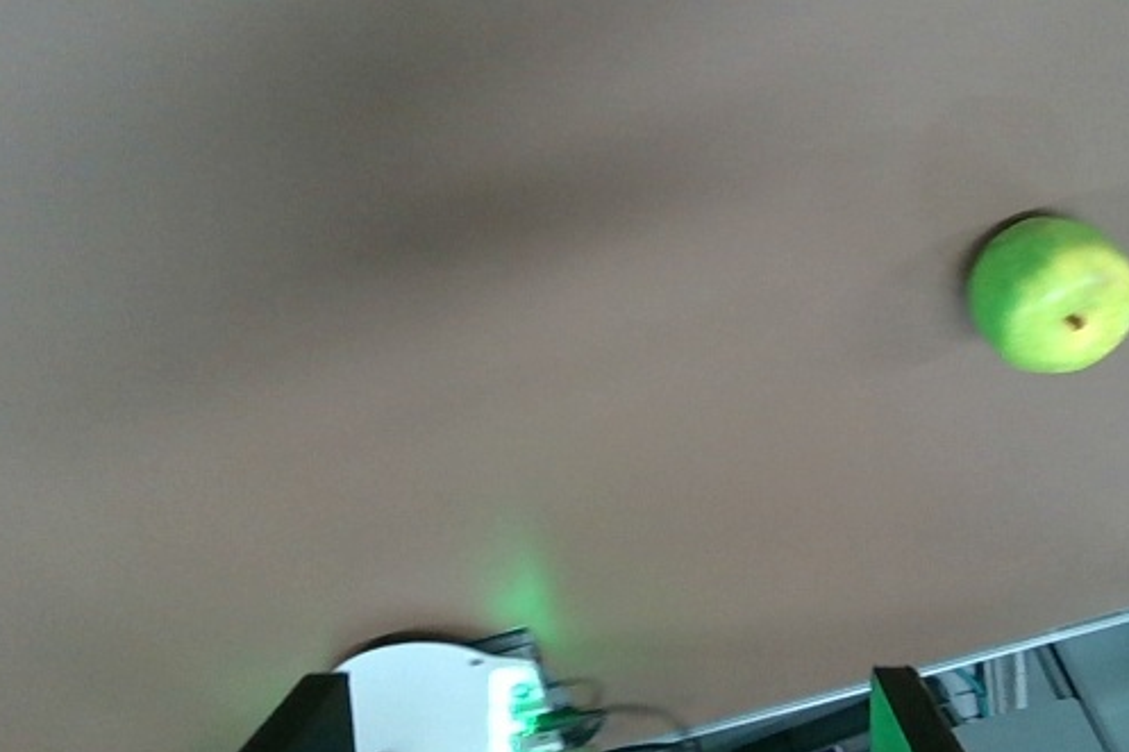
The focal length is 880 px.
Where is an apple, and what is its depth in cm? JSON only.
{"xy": [1052, 287], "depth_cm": 44.1}
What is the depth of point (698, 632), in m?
0.692
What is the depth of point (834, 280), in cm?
49.7
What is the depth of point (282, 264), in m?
0.449
